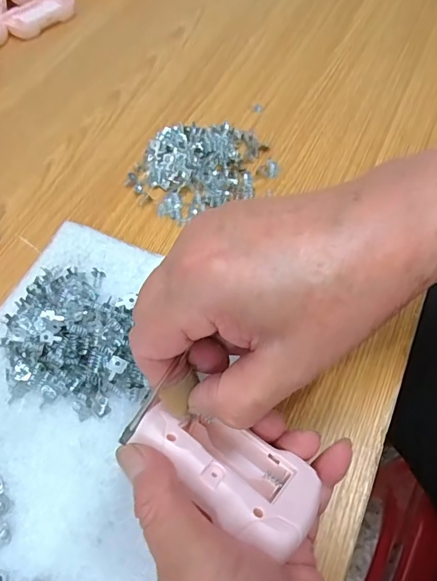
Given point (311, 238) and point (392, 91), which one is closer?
point (311, 238)

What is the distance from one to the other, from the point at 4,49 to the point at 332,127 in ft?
1.35

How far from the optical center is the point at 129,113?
44.9cm

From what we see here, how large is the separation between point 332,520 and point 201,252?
167 mm

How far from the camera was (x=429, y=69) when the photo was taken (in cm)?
47.4

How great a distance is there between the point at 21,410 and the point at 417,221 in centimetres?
24.2

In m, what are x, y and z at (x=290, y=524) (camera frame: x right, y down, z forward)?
(0.029, 0.095, 0.177)

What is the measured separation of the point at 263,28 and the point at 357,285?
49.2cm

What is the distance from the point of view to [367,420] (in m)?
0.26

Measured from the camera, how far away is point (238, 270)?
0.514 feet

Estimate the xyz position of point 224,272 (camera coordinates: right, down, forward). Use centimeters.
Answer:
(0.2, -0.6, 15.7)

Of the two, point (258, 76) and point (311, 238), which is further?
point (258, 76)

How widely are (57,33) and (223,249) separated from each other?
0.55 metres

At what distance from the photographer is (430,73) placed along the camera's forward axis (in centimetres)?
47.2

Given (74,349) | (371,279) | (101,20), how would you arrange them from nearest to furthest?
(371,279)
(74,349)
(101,20)

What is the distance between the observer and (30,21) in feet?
1.89

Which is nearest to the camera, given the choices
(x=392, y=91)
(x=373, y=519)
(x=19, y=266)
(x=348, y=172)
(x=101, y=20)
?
(x=19, y=266)

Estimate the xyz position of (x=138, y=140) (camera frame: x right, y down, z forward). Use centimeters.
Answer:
(-7.7, -14.4, 43.3)

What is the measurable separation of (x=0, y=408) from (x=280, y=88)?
40.2cm

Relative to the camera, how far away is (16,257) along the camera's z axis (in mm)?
358

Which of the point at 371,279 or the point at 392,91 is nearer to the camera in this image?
the point at 371,279

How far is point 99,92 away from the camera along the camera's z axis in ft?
1.61

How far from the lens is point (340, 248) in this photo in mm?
159
